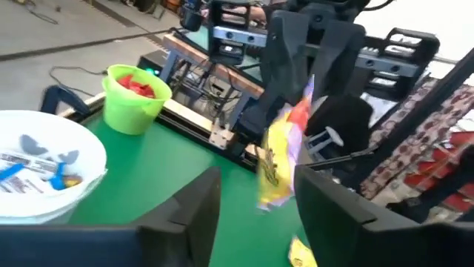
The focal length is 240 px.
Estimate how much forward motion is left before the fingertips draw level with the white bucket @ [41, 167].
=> I'd say 7.9 inches.
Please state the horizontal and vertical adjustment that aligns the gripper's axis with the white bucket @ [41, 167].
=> Move 11.4 inches to the left and 4.0 inches down.
